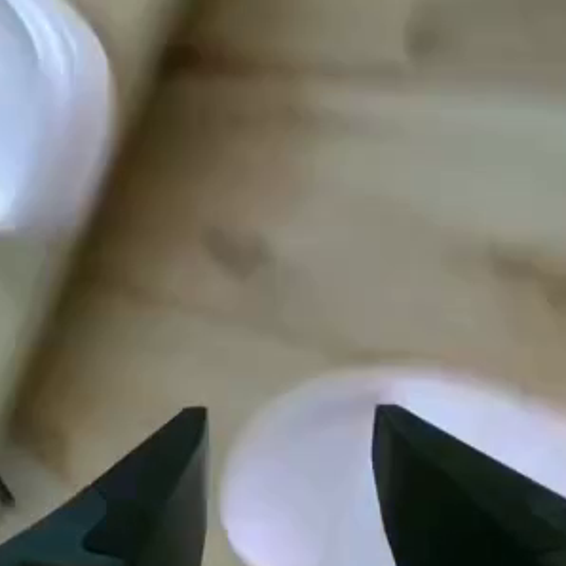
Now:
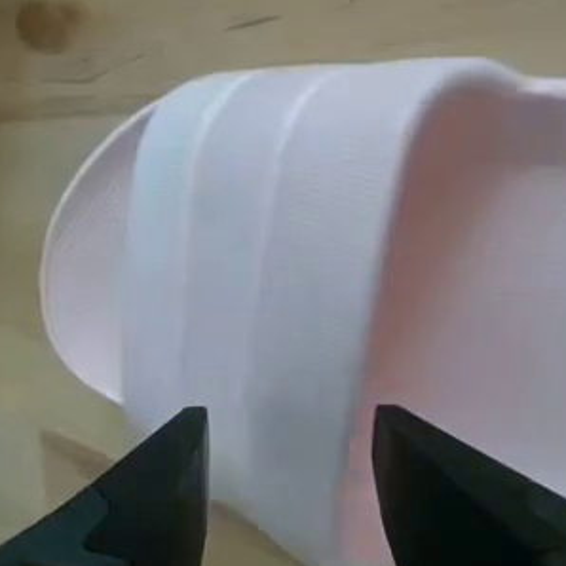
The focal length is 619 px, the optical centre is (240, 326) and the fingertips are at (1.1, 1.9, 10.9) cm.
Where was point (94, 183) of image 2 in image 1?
[280, 416]
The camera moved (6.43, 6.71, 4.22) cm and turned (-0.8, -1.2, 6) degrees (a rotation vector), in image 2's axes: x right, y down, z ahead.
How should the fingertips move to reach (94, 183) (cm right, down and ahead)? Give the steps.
In image 1: (280, 416)
Lens distortion: small
With the camera's turn undone = (280, 416) rotated by (0.8, 1.2, -6) degrees = (302, 402)
Shift in y = 402 - 183 = 219 px
Pixels from centre = 402 - 326 = 76 px
Depth = (focal length * move down - pixels from centre * move ahead) / shift = (619 * 6.71 - 76 * 4.22) / 219 = (4153.49 - 320.72) / 219 = 3832.77 / 219 = 17.5 cm
Right of the camera = (x - centre x) * depth / focal length = (94 - 240) * 17.5 / 619 = -4.1 cm
Down from the camera = (y - centre y) * depth / focal length = (183 - 326) * 17.5 / 619 = -4.0 cm
From the fingertips = (right, down, depth) - fingertips = (-4.1, -4.0, 17.5) - (1.1, 1.9, 10.9) = (-5.2, -5.9, 6.6) cm
Between the fingers? no
